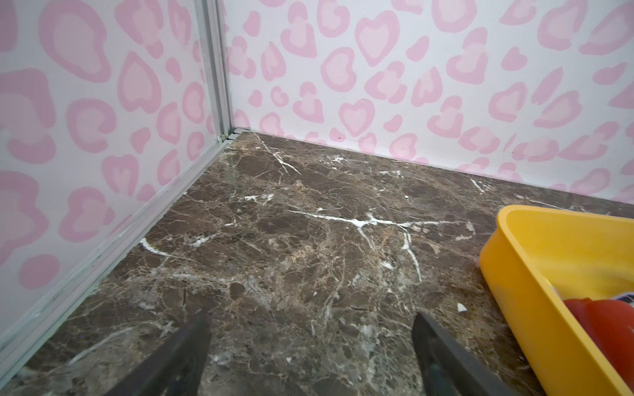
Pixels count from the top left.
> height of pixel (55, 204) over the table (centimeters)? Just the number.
3.5
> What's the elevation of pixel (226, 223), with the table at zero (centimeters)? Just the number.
0.0
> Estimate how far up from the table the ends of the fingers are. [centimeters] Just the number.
12.2
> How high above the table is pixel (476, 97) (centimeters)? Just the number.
12.1
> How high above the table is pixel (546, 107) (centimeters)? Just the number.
12.3
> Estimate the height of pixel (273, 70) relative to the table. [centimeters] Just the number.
11.0
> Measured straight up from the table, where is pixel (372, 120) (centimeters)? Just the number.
5.2
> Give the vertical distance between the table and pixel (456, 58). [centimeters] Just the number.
17.3
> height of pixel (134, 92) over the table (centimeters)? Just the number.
10.5
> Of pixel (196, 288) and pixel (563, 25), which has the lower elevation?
pixel (196, 288)
